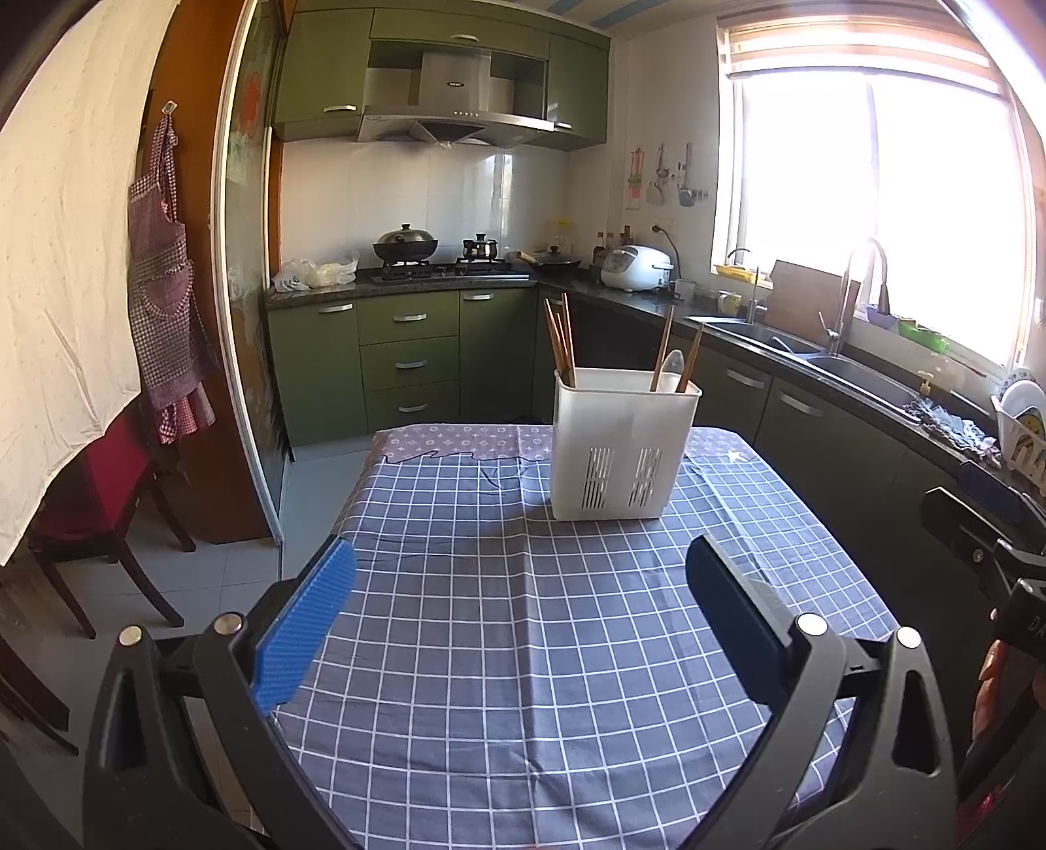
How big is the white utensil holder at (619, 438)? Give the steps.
Physical size: about 16.3 cm
Edge pixels: (621, 518), (629, 370)
Apparent size = sqrt((629 - 621)^2 + (518 - 370)^2) = 148 px
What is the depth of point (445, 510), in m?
0.446
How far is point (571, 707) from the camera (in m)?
0.240
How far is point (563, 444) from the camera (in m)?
0.390
